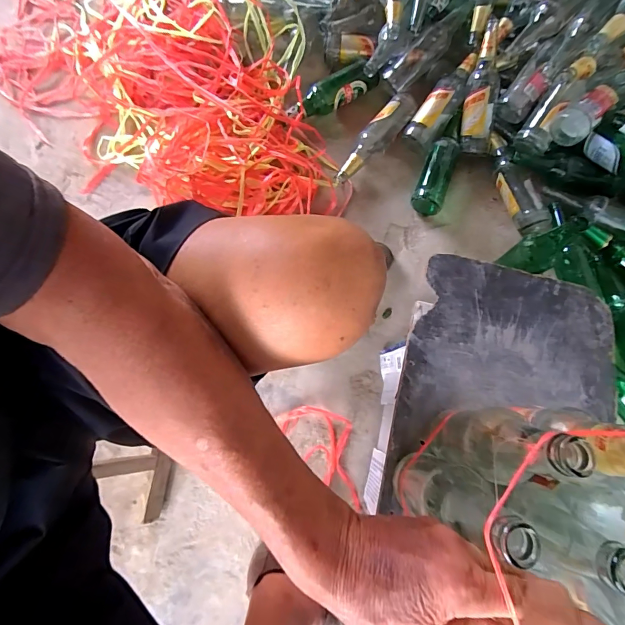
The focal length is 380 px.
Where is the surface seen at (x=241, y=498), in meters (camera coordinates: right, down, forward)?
(-0.043, 0.115, 0.256)

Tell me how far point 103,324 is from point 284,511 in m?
0.159

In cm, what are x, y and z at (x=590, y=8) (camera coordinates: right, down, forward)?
(57.0, -62.4, 68.9)

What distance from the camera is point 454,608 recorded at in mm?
251

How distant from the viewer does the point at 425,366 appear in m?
0.532

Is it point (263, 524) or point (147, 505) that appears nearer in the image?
point (263, 524)

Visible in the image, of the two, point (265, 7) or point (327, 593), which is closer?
point (327, 593)

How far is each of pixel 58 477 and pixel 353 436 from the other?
0.502 m

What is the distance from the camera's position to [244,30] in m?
0.885

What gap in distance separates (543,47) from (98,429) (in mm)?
1032

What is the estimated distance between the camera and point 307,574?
26.0 centimetres

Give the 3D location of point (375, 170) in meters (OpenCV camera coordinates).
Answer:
(0.147, -0.331, 0.848)

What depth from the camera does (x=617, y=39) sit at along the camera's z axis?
2.089 ft

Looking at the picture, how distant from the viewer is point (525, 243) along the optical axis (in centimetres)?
62.9

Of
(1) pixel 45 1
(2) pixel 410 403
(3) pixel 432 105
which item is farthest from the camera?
(1) pixel 45 1

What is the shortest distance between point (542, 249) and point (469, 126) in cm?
34.9

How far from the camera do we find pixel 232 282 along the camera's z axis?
0.851 ft

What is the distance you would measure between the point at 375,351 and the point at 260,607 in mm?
423

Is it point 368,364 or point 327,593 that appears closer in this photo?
point 327,593

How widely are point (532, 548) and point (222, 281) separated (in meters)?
0.258

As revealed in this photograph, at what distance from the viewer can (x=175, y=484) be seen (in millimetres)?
731

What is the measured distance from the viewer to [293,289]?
24.7cm

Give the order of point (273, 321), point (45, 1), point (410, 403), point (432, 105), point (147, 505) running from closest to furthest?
1. point (273, 321)
2. point (410, 403)
3. point (147, 505)
4. point (432, 105)
5. point (45, 1)
